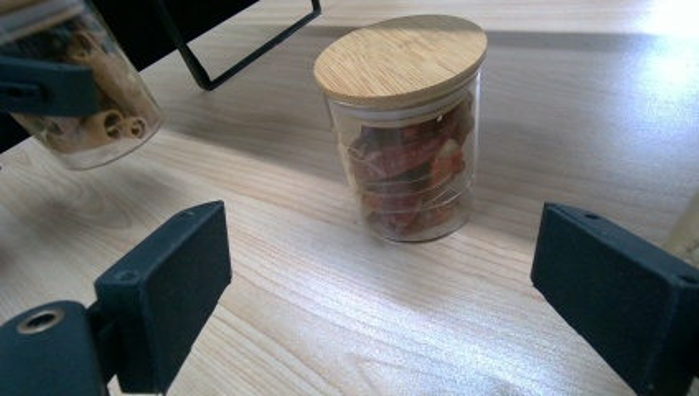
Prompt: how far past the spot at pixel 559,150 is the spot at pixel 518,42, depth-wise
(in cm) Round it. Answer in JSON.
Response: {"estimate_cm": 9}

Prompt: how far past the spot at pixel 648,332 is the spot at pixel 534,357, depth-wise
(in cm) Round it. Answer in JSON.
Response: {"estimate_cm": 6}

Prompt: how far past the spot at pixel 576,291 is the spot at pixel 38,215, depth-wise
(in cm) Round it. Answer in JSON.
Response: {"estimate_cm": 18}

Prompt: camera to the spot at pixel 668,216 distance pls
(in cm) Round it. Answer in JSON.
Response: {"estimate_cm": 15}

